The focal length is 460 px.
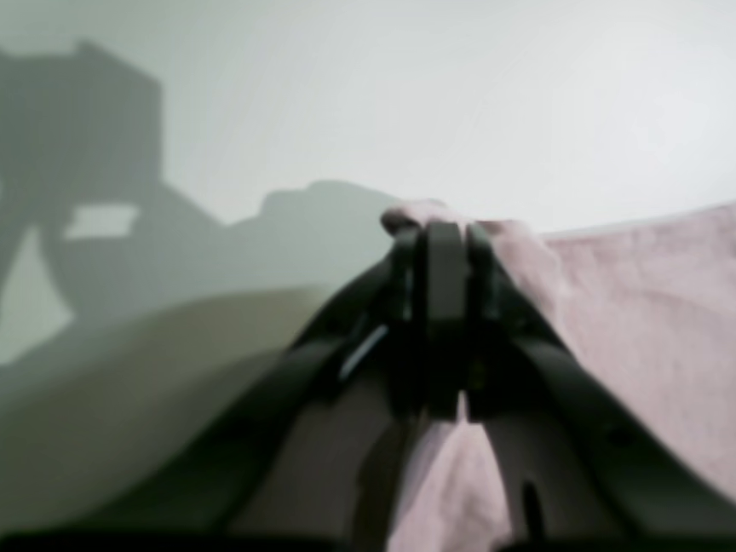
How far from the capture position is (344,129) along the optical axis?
17.0 centimetres

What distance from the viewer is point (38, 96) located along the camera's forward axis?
0.16m

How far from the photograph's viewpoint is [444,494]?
0.517ft

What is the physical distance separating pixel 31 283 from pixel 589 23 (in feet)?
0.73

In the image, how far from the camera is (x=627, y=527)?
46mm

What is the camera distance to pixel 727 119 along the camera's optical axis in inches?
7.58

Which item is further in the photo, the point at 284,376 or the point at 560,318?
the point at 560,318

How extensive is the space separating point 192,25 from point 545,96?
5.09 inches

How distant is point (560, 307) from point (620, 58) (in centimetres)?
11.1

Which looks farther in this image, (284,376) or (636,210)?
(636,210)

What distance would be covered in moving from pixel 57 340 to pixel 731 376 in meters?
0.26

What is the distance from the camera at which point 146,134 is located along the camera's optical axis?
0.532ft

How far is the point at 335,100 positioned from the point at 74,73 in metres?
0.08

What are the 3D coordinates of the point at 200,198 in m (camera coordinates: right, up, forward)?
(-0.054, 0.025, 0.163)

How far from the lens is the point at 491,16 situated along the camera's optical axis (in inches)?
7.01

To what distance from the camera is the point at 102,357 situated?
156mm

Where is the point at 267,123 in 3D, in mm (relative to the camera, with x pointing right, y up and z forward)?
(-33, 52, 167)

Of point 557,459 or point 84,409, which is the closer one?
point 557,459

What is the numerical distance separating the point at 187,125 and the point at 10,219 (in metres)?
0.06

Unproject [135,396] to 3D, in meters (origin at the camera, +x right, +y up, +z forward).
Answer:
(-0.072, -0.038, 0.157)

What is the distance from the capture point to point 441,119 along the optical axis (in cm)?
17.4
